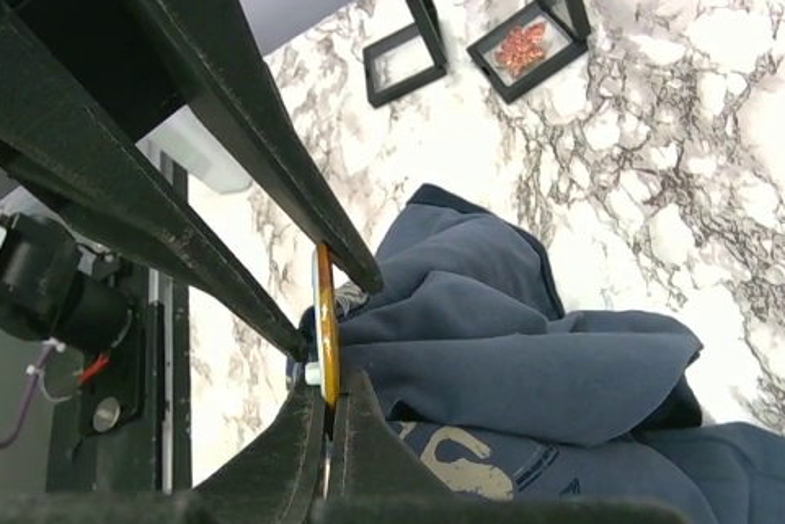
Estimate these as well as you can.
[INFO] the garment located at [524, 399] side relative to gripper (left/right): Right.
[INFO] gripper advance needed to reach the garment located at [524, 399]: 2.7 cm.
